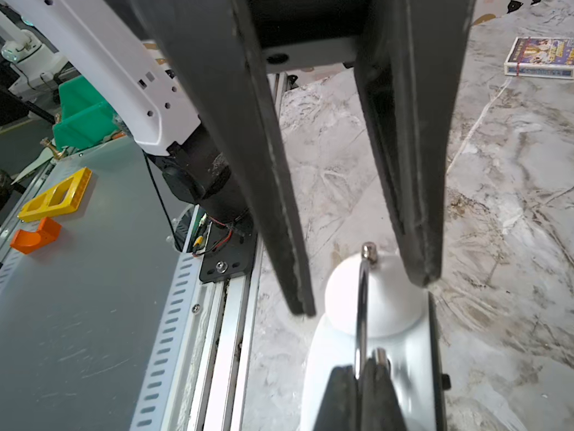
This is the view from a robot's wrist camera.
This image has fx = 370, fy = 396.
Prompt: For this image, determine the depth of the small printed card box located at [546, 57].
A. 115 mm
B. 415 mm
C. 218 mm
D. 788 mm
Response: B

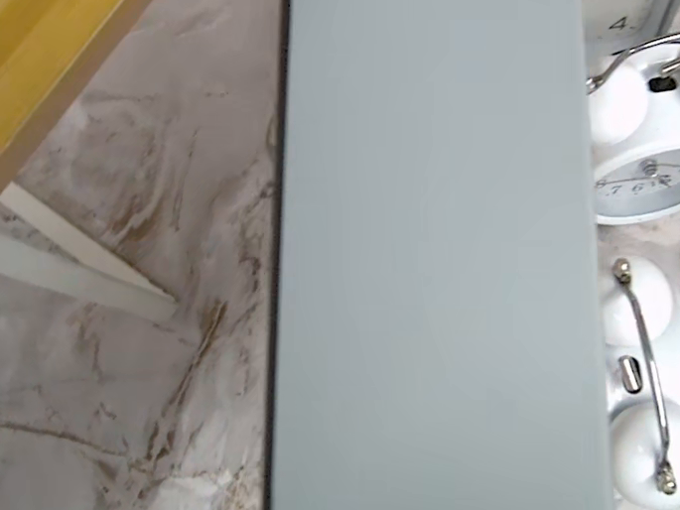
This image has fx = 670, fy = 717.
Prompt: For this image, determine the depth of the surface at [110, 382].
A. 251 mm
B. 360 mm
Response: B

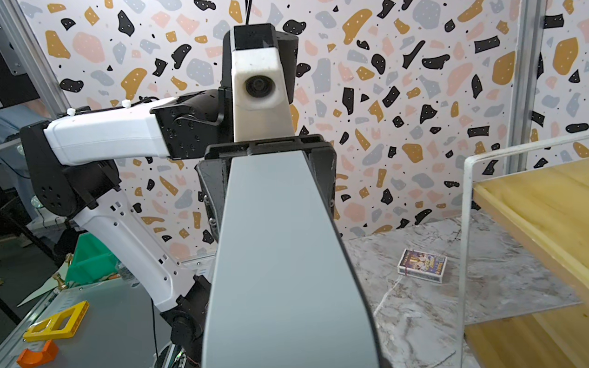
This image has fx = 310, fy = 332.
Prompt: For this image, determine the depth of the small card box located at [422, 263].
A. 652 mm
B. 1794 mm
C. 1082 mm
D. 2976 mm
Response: A

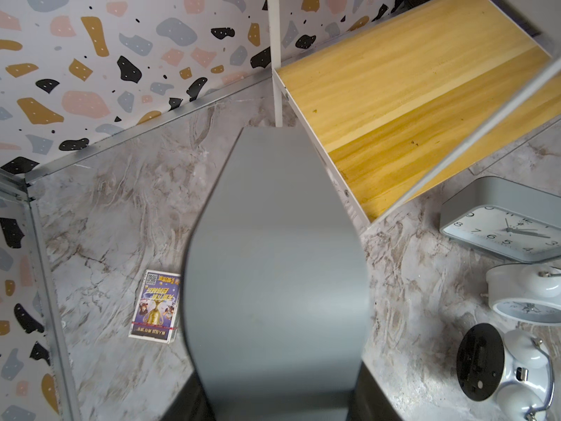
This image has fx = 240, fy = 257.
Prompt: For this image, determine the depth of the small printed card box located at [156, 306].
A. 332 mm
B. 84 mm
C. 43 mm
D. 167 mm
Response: A

